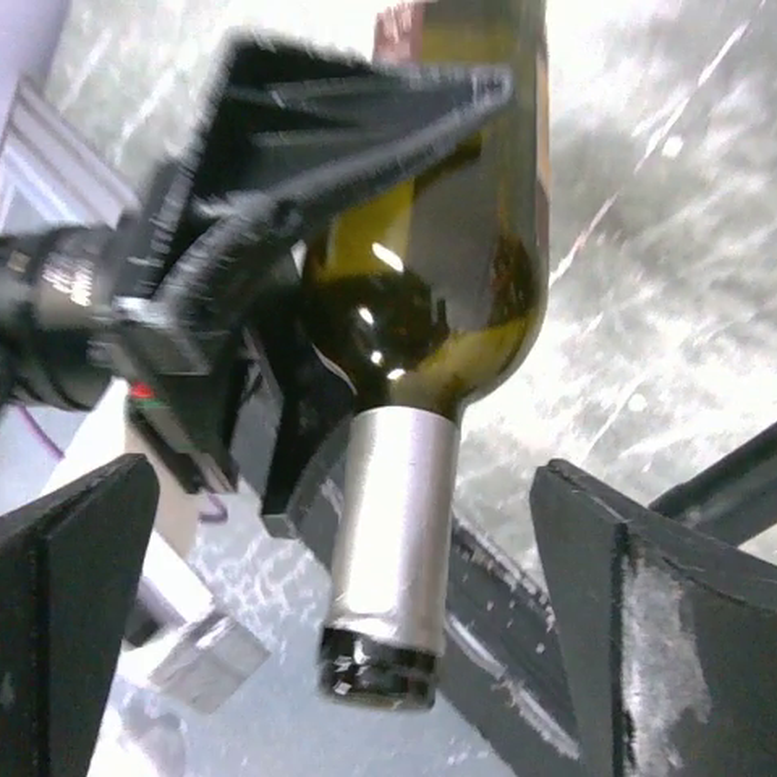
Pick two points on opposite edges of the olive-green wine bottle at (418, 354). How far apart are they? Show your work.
Actual size ≈ 5.7 cm
Endpoints: (319, 354), (523, 354)
Size in pixels = 523 − 319 = 204 px
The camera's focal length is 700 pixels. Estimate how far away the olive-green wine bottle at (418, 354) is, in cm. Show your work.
Depth = focal length × actual size ÷ size in pixels = 700 × 5.7 ÷ 204 = 19.6 cm
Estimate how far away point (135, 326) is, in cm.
14.7
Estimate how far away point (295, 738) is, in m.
0.58
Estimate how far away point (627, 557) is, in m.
0.10
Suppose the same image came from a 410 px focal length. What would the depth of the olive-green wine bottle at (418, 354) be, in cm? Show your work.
Depth = focal length × actual size ÷ size in pixels = 410 × 5.7 ÷ 204 = 11.5 cm
